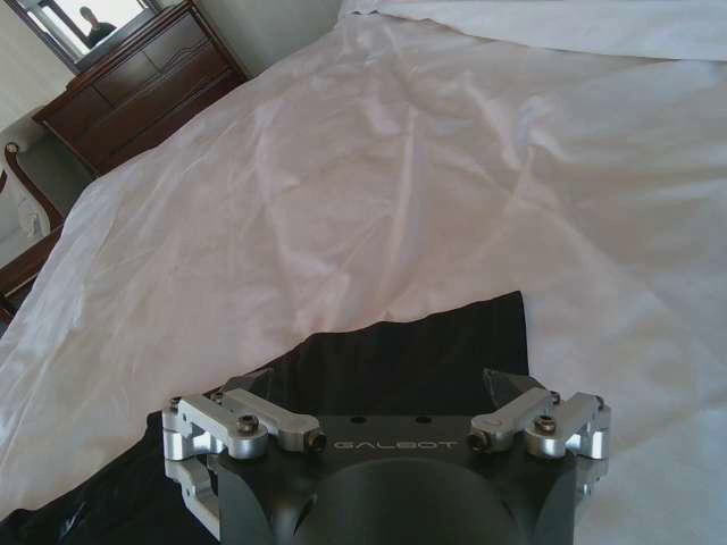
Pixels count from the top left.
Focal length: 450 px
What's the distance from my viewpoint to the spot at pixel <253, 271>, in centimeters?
55.2 centimeters
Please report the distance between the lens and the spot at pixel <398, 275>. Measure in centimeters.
42.0 centimeters
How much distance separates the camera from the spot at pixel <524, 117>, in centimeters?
47.9 centimeters
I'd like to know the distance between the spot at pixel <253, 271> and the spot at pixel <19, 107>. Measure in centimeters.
326.2 centimeters
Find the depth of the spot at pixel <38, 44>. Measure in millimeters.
2697 millimeters
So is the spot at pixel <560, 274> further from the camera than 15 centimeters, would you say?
yes
